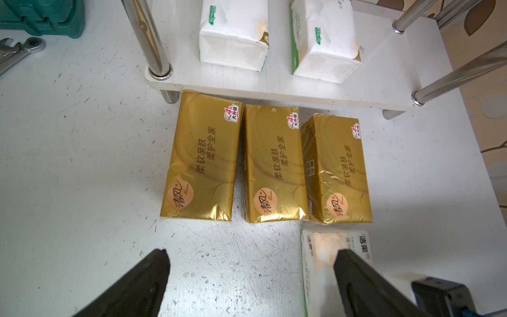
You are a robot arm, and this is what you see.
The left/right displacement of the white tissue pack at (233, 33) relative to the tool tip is 1 in to the left.
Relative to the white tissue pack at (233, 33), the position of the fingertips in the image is lower.
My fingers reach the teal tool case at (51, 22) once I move 12 in to the left, 5 in up and 10 in forward.
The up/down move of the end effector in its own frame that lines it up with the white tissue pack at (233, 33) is 5 in up.
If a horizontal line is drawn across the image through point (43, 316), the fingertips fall above it.
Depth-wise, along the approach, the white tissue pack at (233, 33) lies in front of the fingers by 8 in.
